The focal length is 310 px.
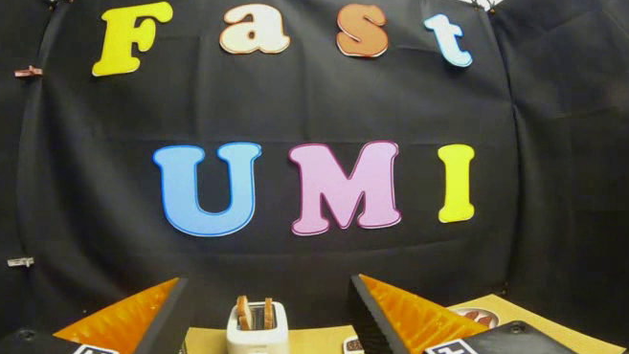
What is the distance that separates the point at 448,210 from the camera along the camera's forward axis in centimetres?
103.0

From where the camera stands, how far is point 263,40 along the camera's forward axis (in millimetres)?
950

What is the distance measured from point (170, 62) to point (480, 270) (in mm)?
1401

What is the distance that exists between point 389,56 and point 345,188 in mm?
576

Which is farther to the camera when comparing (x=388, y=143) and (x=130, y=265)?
(x=388, y=143)

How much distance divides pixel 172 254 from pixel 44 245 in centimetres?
45.6

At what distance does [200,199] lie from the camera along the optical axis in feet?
2.77

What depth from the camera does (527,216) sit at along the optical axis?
3.552 feet

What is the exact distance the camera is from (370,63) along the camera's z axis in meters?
1.02

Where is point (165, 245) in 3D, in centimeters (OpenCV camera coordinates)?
(-41.9, 23.3, 80.7)

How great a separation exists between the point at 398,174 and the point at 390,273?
366 mm

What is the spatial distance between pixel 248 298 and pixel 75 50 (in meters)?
1.13

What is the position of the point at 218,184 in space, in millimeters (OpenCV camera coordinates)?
(-270, 26, 861)

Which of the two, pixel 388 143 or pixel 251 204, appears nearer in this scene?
pixel 251 204

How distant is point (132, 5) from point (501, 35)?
1632 millimetres

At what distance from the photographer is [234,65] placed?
91.1 cm

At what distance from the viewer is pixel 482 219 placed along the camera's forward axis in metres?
1.06

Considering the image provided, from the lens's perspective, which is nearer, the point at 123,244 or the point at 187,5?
the point at 123,244

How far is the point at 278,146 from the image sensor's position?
0.91 meters

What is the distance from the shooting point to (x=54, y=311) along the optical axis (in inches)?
26.51

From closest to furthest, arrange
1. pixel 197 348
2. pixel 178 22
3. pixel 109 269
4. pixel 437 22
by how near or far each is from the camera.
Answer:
pixel 197 348, pixel 109 269, pixel 178 22, pixel 437 22

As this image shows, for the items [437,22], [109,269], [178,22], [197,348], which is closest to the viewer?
[197,348]

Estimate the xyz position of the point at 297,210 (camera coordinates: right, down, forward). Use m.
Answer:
(-0.048, 0.114, 0.906)
